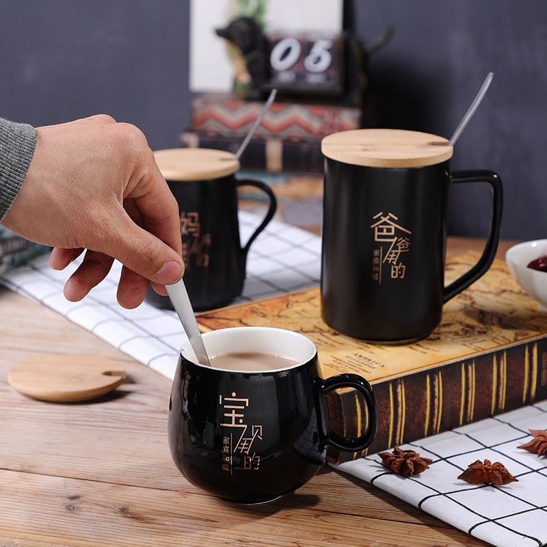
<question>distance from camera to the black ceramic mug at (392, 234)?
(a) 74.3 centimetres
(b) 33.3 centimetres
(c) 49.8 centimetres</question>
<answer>a</answer>
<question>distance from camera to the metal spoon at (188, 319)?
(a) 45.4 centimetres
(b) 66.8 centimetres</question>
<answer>b</answer>
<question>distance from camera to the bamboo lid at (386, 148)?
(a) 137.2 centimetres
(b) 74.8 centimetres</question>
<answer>b</answer>
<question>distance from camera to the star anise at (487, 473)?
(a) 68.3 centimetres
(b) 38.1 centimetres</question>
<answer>a</answer>
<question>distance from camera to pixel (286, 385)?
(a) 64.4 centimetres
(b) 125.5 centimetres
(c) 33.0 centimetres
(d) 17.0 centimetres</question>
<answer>a</answer>
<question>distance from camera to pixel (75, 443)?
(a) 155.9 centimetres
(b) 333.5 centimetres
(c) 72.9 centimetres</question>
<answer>c</answer>
